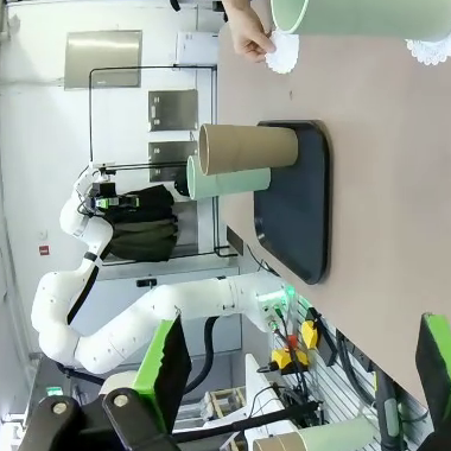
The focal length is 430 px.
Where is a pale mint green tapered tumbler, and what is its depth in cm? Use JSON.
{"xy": [236, 185], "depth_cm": 83.6}
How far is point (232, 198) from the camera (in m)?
1.166
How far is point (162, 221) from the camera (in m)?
4.220
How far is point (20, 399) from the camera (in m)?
3.676
